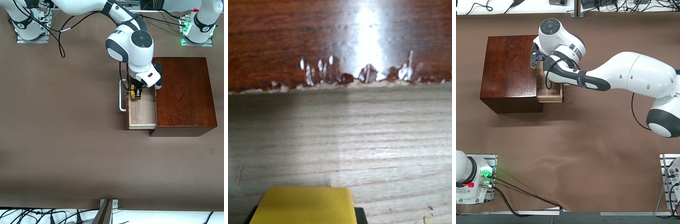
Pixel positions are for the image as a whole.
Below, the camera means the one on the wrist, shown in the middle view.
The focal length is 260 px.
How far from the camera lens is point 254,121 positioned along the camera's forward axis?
170 millimetres

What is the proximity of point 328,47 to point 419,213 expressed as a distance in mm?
152

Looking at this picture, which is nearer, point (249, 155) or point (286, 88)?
point (286, 88)

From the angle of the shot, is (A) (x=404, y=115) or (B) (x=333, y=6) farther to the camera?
(A) (x=404, y=115)

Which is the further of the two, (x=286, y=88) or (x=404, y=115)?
(x=404, y=115)

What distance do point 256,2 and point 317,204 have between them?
9.5 centimetres

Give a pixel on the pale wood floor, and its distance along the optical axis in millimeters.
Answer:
(392, 160), 185 millimeters

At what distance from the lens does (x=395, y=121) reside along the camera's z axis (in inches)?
7.26

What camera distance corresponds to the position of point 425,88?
18.7cm

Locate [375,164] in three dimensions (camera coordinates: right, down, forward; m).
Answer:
(0.025, 0.038, 0.184)

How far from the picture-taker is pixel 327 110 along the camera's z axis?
177 millimetres

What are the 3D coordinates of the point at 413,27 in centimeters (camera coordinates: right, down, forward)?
(2.6, -3.0, 9.5)

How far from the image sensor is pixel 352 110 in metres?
0.180

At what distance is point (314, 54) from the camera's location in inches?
3.53

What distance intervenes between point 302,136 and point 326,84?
0.091m

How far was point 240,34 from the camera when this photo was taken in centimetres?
8.6

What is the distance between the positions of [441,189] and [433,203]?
0.012m

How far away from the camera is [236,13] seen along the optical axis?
0.283 feet
